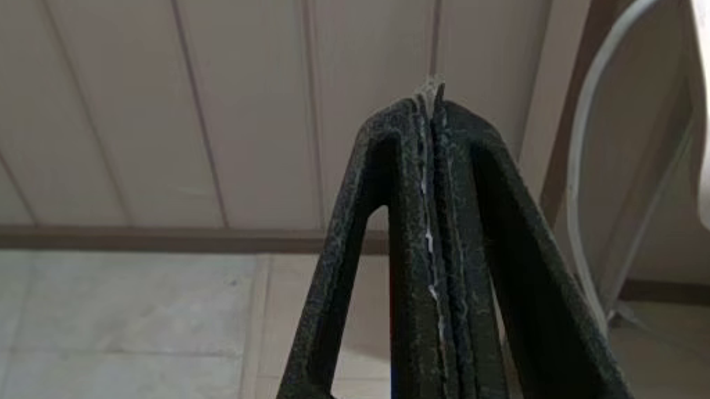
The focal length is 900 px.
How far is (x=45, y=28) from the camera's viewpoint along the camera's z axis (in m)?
0.861

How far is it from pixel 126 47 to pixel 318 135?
231 millimetres

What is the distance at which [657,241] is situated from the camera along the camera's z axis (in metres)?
1.051

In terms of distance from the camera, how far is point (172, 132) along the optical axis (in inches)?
39.21

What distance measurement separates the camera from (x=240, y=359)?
3.601 ft

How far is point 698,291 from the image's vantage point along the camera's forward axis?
1128 millimetres

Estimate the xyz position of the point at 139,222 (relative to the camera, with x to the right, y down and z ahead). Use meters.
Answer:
(-0.275, 0.028, 1.148)

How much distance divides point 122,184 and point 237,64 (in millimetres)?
270

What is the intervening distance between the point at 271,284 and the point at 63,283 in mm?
268

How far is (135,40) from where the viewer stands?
875mm

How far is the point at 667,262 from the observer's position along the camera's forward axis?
108.3 centimetres

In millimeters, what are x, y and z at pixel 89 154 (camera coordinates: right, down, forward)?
(-306, -53, 1032)

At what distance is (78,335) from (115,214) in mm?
158

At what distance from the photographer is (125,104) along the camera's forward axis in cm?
95.6

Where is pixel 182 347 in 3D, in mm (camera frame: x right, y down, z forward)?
(-211, 180, 1107)

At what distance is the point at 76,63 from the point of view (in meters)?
0.902
